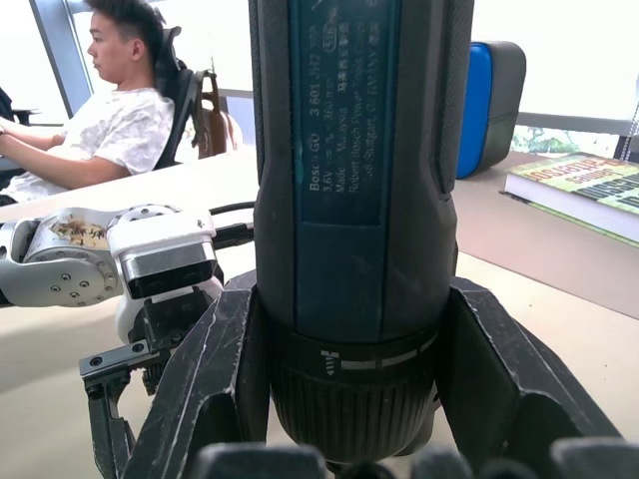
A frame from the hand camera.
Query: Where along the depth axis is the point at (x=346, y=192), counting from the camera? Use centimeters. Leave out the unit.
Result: 6.2
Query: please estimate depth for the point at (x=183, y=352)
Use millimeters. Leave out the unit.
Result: 63
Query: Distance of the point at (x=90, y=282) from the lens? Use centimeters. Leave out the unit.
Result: 25.1
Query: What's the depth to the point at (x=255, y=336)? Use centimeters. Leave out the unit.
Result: 7.1
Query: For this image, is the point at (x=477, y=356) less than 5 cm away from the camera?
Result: no
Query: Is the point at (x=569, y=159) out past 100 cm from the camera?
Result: no
